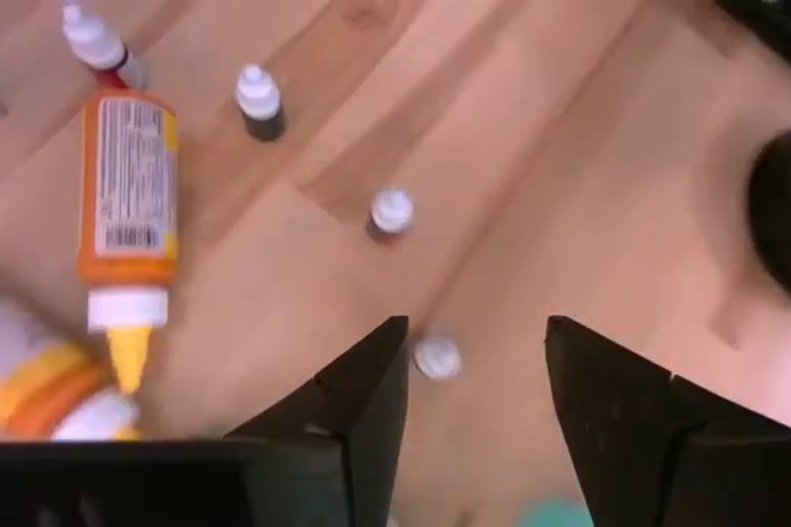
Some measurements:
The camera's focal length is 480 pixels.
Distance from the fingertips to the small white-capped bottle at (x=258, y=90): 15.4 cm.
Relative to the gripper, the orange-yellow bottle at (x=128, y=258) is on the left.
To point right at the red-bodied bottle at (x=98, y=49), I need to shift 15.1 cm to the left and 6.9 cm up.
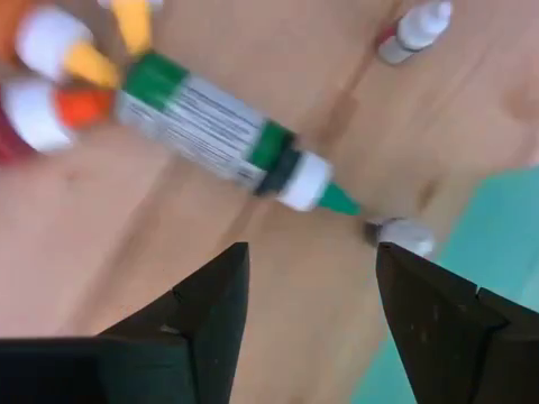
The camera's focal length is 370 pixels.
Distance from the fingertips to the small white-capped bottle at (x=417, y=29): 11.6 cm.
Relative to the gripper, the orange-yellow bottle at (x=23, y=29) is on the left.
